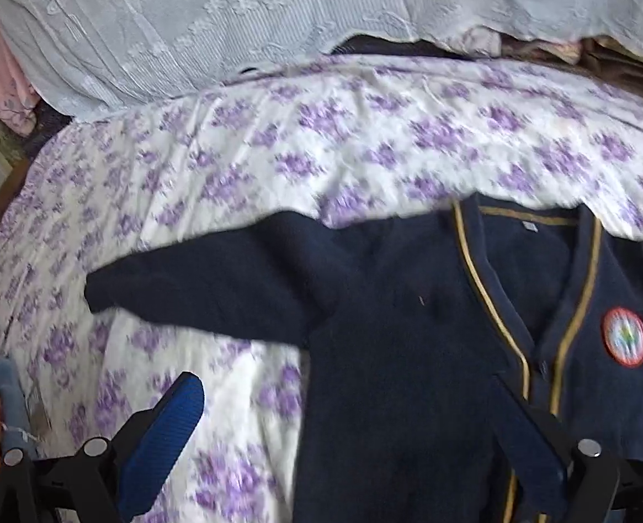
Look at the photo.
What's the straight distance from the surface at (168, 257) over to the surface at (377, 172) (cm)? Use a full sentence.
The surface at (168, 257) and the surface at (377, 172) sit about 25.2 cm from each other.
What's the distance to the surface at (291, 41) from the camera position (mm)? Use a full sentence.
The camera is separated from the surface at (291, 41) by 546 mm.
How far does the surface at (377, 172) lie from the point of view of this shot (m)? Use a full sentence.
The camera sees the surface at (377, 172) at a depth of 0.375 m.
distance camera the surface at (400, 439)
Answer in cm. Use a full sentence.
Looking through the camera, the surface at (400, 439) is about 20.8 cm away.
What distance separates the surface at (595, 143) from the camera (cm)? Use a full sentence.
From the viewpoint of this photo, the surface at (595, 143) is 31.1 cm away.
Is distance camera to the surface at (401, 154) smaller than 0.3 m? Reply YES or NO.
NO
